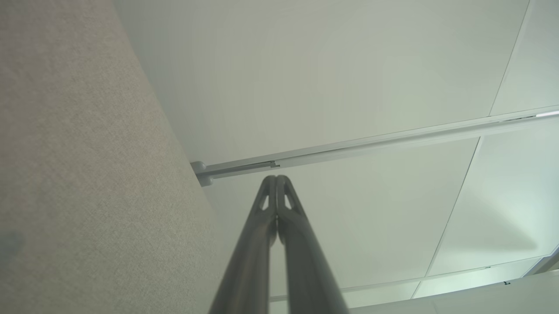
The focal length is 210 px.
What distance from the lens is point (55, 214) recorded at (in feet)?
0.430

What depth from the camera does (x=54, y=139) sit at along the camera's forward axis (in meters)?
0.139

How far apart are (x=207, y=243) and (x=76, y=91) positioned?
0.910 ft

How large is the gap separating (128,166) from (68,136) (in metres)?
0.061

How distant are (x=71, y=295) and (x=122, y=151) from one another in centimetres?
11.7

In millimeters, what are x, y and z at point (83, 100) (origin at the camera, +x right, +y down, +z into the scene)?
(-158, -43, 169)

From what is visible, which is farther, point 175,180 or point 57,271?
point 175,180

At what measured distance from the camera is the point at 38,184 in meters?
0.125

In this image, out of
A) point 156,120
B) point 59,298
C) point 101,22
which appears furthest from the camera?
point 156,120

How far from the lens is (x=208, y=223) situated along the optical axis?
37.8 centimetres

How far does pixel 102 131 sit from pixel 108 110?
0.025 metres

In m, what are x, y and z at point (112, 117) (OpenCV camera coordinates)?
(-0.154, -0.032, 0.196)

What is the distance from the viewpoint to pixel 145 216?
0.705 feet

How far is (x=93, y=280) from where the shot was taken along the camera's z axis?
14.8cm

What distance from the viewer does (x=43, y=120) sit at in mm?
134

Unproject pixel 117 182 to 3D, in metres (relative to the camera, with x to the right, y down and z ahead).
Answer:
(-0.142, 0.027, 0.187)

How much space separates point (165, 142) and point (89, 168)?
0.127 meters

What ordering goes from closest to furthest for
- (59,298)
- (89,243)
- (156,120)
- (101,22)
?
(59,298)
(89,243)
(101,22)
(156,120)

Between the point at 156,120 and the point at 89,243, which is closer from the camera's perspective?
the point at 89,243

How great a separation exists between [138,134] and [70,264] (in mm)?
134

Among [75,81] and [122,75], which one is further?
[122,75]

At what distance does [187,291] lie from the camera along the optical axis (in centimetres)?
26.4

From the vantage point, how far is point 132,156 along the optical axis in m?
0.215
